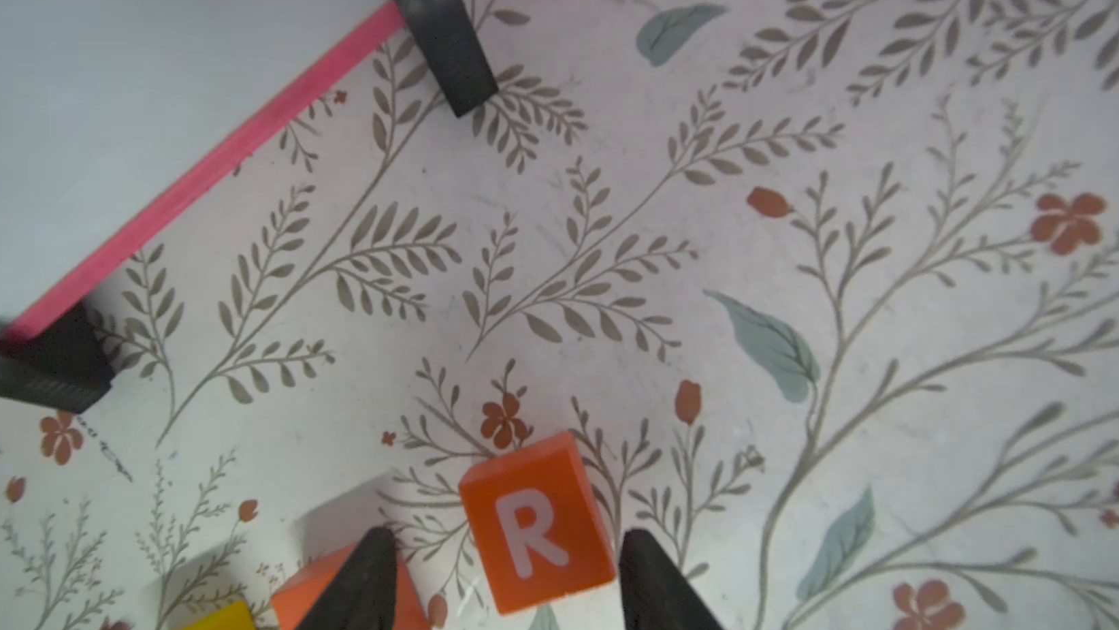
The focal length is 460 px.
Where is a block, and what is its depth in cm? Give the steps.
Pixel: (525, 494)
Opposite edges: (475, 543), (596, 504)
Span in the image = √((596 − 475)² + (543 − 504)²) = 127 px
Actual span ≈ 3.0 cm
Depth = focal length × actual span ÷ span in the image = 460 × 3.0 ÷ 127 = 10.9 cm
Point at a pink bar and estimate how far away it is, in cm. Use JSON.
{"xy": [135, 233], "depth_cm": 11.7}
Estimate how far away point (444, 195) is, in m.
0.13
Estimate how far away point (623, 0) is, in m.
0.12
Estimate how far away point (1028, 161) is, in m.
0.11
